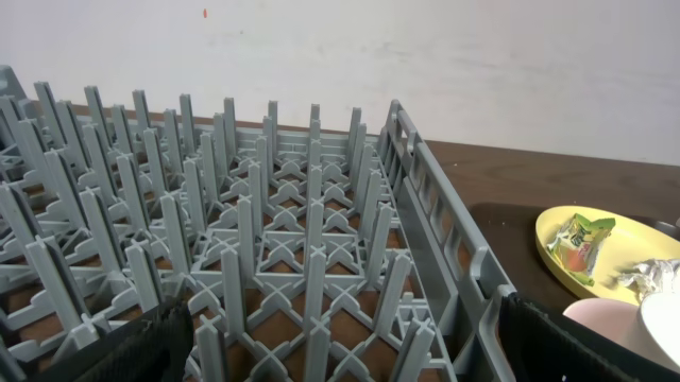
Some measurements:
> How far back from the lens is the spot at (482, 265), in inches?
9.0 in
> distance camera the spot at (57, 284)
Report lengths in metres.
0.211 m
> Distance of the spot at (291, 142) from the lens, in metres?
0.499 m
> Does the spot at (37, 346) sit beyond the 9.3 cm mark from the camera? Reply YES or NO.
YES
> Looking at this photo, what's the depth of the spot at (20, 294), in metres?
0.266 m
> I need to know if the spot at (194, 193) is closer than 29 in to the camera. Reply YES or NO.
YES
